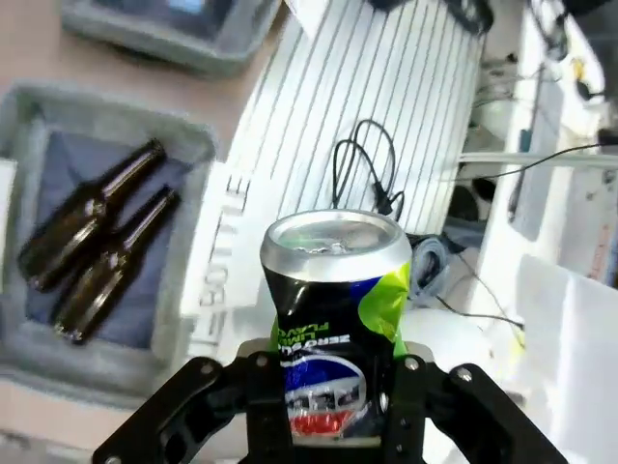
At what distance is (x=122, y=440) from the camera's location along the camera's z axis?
71 millimetres

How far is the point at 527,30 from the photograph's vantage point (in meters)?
0.700

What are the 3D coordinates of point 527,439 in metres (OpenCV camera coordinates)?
(0.058, 0.052, 0.067)

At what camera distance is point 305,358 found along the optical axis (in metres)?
0.106

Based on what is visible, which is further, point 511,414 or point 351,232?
point 351,232

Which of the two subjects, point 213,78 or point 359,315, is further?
point 213,78

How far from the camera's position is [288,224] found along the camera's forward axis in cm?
13.0

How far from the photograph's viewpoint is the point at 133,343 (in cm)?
36.2

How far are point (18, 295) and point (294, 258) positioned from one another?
1.166 feet

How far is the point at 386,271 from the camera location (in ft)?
0.341

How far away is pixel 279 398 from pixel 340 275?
4.0cm

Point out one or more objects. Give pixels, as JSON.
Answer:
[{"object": "BOTTLE bin", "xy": [107, 116]}]

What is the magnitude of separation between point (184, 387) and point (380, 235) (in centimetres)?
8.1

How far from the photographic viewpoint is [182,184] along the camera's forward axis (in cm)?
36.9

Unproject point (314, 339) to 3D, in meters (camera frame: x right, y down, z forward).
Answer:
(0.004, 0.031, 0.106)

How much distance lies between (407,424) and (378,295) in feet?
0.130

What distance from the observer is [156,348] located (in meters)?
0.374

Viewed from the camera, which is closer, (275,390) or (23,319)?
(275,390)
